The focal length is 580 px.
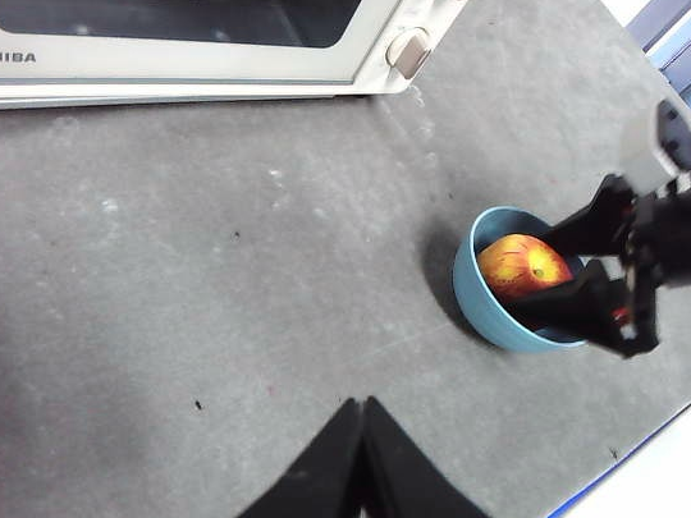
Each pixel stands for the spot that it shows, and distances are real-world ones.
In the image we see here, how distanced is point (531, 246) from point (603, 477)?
0.18m

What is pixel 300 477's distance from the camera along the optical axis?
0.288 feet

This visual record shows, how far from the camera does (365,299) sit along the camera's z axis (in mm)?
417

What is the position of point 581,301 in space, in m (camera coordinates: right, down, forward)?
(0.155, 0.028, 0.379)

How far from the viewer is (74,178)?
0.36 metres

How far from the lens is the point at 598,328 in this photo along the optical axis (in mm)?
377

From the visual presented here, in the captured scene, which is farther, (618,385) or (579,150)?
(579,150)

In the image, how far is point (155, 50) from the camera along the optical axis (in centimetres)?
36.6

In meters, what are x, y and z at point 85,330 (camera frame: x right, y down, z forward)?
(-0.140, 0.039, 0.318)

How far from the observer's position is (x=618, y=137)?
2.483ft

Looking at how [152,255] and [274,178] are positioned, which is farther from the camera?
[274,178]

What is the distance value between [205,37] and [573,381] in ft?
1.24

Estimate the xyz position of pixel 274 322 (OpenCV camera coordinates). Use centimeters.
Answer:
(-4.5, 4.1, 37.3)

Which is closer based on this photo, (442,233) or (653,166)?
(653,166)

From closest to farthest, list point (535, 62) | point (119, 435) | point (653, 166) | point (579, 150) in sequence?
point (119, 435)
point (653, 166)
point (579, 150)
point (535, 62)

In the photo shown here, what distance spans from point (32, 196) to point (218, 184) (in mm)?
115

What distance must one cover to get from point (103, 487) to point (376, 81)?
0.37 metres

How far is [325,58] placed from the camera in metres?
0.45

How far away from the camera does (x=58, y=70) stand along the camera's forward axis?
0.35 metres

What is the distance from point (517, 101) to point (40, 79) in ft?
1.69

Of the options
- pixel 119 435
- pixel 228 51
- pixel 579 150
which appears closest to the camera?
pixel 119 435

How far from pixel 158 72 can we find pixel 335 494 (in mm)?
354

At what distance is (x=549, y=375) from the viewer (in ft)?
1.51
